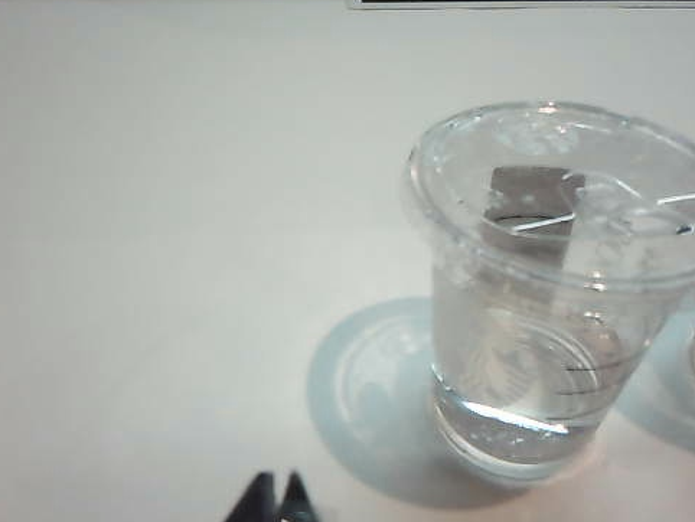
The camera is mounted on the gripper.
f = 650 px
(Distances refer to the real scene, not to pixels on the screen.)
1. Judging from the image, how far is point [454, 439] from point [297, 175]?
Around 19.5 cm.
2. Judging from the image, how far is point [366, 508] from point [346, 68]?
Around 35.5 cm.
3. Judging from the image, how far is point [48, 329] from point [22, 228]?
Around 8.0 cm.
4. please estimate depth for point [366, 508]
Around 22.6 cm.
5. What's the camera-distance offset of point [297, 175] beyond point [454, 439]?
Around 14.3 cm.
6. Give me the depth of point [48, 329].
Around 28.5 cm.
